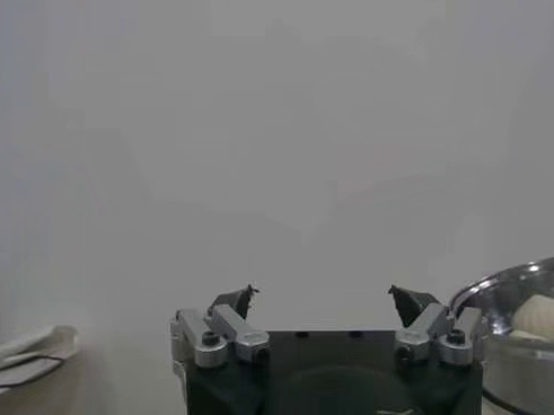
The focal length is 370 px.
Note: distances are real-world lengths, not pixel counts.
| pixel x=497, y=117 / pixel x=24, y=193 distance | 91.8 centimetres |
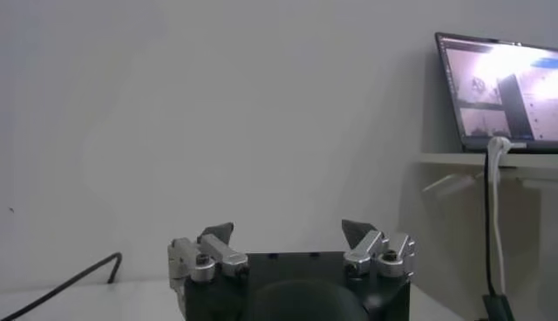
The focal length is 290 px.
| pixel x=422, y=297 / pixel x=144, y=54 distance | 58.8 centimetres |
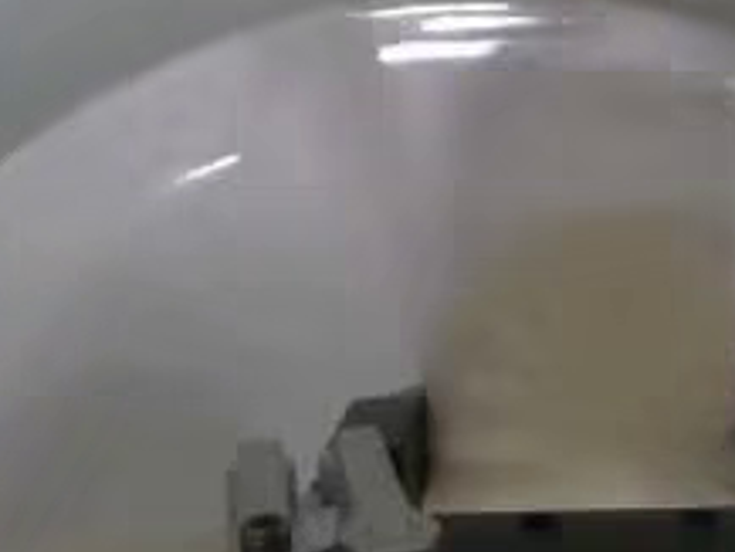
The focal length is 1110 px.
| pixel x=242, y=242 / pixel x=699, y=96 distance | 10.3 centimetres |
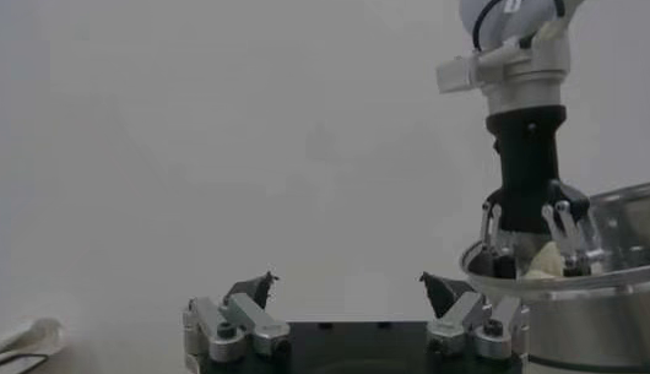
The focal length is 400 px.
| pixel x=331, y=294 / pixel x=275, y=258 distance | 11.7 centimetres |
